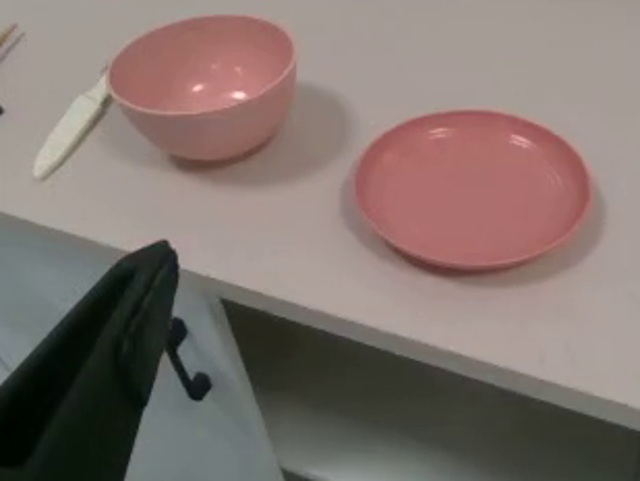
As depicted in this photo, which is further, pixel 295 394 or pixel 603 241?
pixel 295 394

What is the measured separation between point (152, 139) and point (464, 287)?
0.254m

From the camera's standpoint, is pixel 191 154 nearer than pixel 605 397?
No

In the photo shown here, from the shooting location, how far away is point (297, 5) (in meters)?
0.716

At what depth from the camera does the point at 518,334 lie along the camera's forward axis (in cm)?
39.5

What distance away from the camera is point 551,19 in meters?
0.638

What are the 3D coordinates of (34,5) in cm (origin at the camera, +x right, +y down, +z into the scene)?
(-31.1, -25.6, 79.3)

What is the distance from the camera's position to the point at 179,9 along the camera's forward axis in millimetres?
745

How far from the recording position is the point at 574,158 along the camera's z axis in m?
0.474

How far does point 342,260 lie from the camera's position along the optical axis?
0.458m

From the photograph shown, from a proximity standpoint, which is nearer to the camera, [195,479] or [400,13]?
[400,13]

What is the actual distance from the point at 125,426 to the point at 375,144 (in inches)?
16.81

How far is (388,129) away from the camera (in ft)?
1.813

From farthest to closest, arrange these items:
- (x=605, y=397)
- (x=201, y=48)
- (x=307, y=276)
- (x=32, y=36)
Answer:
1. (x=32, y=36)
2. (x=201, y=48)
3. (x=307, y=276)
4. (x=605, y=397)

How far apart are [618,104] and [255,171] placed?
0.297 meters

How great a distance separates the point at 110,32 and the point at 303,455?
48.9cm

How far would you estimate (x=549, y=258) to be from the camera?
17.09 inches

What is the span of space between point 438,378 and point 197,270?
405 millimetres

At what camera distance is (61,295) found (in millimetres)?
612

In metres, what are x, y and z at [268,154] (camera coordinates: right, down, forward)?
(-0.041, -0.067, 0.551)

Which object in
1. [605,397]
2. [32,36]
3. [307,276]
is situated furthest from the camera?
[32,36]

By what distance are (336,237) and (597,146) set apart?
0.215 meters

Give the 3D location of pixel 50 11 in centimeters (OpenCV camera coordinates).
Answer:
(-28.8, -24.5, 77.9)
